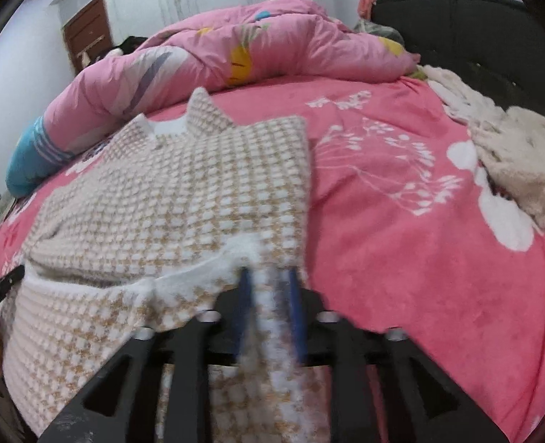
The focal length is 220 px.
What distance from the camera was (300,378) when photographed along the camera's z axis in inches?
3.36

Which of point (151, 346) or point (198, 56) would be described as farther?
point (198, 56)

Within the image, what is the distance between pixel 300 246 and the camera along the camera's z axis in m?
0.140

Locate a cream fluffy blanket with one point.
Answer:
(512, 157)

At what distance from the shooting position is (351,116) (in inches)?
11.33

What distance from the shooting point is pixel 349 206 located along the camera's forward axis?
16.8 cm

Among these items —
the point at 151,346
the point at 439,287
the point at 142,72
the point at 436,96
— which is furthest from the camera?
the point at 142,72

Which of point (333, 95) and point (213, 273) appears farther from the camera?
point (333, 95)

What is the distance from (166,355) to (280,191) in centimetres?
12.6

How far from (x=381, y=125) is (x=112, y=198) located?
34.0cm

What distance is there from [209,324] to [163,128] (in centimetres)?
35.5

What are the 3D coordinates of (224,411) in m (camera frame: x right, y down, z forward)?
(-0.023, 0.093, 0.078)

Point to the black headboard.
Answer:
(465, 27)

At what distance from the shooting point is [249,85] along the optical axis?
0.556 meters

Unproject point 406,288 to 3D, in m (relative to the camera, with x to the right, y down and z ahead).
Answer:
(0.084, 0.041, 0.118)

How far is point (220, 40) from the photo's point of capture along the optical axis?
17.65 inches

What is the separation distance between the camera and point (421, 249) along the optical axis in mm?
132

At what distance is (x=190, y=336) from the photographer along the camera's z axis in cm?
6.9

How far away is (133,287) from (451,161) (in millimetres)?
327
